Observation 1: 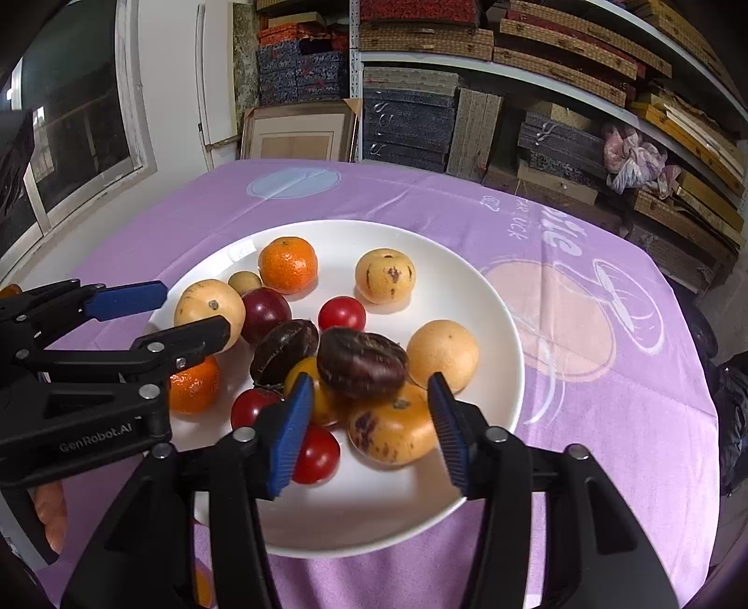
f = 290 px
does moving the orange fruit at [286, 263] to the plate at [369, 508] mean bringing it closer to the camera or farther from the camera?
closer
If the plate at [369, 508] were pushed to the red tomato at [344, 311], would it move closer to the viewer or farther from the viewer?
farther
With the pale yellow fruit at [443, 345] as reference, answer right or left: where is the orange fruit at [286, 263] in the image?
left
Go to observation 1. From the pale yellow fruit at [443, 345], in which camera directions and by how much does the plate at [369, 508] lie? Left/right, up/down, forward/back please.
4.1 cm to the left, then 7.5 cm down, then 4.3 cm back
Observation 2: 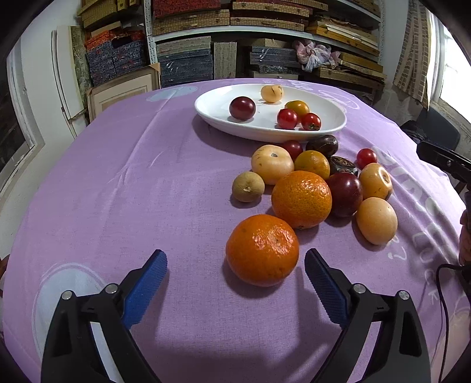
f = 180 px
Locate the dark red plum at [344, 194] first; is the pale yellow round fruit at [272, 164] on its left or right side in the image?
left
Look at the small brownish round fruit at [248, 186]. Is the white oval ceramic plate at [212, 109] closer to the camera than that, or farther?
farther
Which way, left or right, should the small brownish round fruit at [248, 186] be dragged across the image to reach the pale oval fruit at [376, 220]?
right
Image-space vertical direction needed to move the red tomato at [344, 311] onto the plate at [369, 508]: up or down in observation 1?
down
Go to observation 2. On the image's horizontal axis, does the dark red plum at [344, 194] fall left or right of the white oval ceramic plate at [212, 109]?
right
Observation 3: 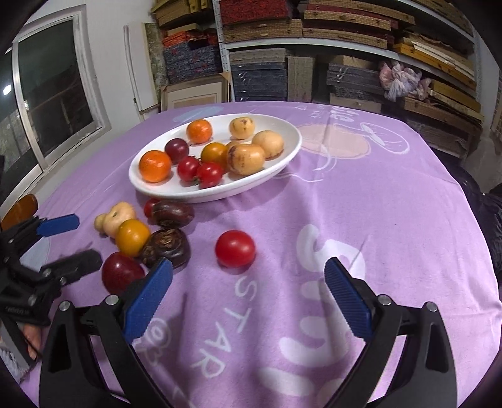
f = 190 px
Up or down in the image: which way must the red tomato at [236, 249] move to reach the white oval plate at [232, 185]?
up
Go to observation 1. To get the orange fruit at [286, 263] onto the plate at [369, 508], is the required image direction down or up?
down
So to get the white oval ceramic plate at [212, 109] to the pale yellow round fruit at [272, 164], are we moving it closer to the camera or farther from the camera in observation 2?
closer
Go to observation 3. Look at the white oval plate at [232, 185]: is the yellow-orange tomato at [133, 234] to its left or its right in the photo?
left
